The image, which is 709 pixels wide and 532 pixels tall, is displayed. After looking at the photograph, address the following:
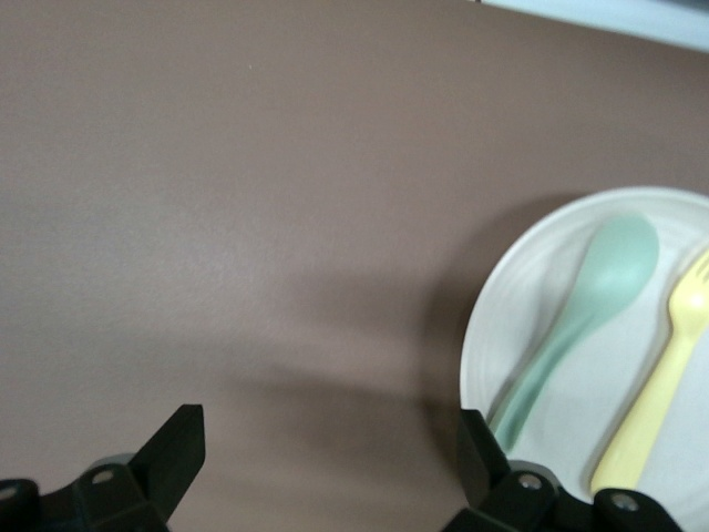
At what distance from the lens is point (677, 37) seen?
0.857 feet

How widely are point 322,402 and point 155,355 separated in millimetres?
96

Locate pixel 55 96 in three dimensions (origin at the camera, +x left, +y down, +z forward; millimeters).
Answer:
(171, -98, 241)

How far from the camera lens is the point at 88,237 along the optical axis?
238 mm

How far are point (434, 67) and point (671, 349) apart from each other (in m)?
0.21

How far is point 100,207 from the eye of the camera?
239mm

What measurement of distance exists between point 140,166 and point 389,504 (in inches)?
9.28

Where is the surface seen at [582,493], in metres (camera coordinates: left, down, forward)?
(-0.126, 0.126, 0.240)

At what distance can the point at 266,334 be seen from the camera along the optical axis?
0.786 feet

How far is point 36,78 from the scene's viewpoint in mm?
241

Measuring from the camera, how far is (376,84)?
0.812 ft

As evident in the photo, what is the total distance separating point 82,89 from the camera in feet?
0.79

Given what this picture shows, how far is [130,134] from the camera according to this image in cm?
24.2

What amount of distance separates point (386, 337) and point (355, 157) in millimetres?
103
